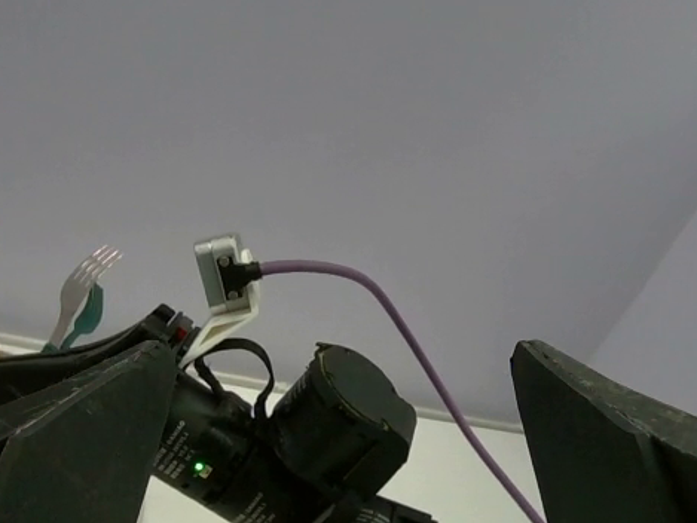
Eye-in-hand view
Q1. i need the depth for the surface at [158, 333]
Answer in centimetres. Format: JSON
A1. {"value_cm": 31.1}

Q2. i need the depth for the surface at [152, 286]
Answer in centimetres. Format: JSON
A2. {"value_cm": 76.8}

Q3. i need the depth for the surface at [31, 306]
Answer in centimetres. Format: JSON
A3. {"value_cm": 73.9}

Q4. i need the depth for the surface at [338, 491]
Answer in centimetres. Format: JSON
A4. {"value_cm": 30.4}

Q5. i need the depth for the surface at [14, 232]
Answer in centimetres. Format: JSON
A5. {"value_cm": 68.9}

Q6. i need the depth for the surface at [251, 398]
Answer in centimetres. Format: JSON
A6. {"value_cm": 82.4}

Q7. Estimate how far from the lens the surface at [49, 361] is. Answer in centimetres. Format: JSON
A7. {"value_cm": 31.1}

